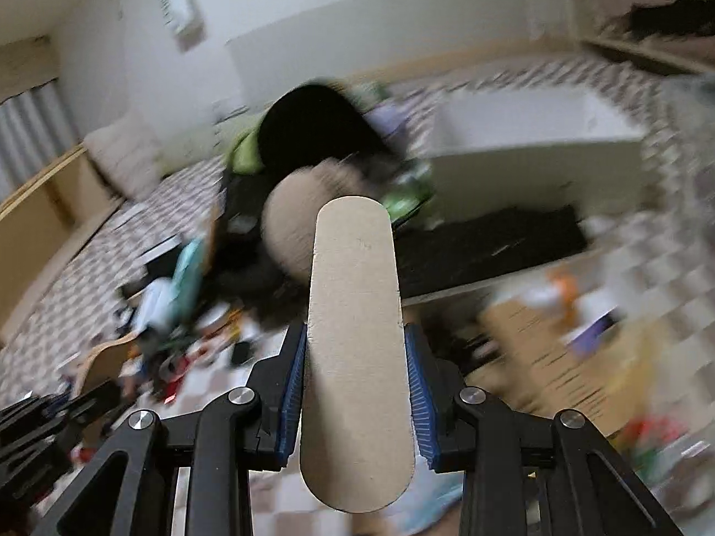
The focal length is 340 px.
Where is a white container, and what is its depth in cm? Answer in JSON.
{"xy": [552, 148], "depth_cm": 35.0}
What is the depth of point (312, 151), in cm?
42.9
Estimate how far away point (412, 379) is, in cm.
9.7
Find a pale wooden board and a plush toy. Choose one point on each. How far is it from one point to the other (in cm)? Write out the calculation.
Pale wooden board: at (357, 436), depth ~ 8.9 cm
Plush toy: at (292, 205), depth ~ 39.5 cm
Difference in the image plane ~ 12.7 cm
Depth difference = 39.5 - 8.9 = 30.6 cm
Total distance = sqrt(difference in the image plane**2 + depth difference**2) = sqrt(12.7**2 + 30.6**2) = 33.1 cm
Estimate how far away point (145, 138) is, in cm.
111.6
